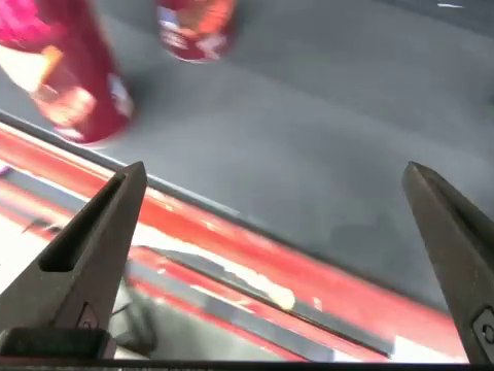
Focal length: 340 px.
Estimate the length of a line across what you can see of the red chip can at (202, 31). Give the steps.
Actual size: about 6.6 cm
Edges: (161, 31), (233, 31)
Apparent size = 233 - 161 = 72 px
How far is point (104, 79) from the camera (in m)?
0.226
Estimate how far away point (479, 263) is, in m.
0.082
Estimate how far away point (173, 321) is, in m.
1.054
